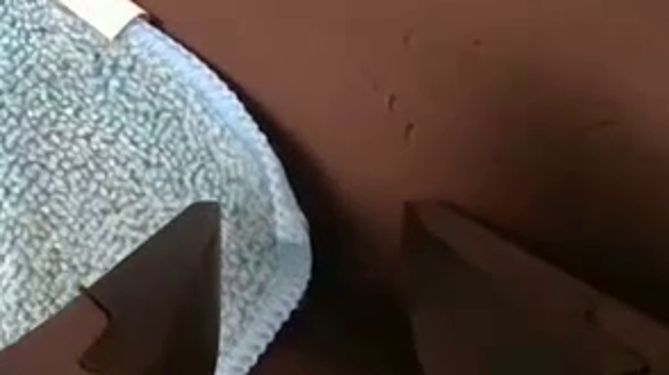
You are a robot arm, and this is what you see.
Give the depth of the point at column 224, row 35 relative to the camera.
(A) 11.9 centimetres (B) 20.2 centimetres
(A)

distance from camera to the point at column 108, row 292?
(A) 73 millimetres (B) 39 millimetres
(A)

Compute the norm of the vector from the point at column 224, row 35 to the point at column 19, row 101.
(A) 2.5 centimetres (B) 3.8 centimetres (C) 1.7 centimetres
(B)

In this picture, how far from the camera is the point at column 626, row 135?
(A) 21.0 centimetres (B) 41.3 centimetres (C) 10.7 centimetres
(C)

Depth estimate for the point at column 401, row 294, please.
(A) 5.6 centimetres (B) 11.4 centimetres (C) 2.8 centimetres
(B)

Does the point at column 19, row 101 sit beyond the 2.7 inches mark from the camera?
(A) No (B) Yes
(B)

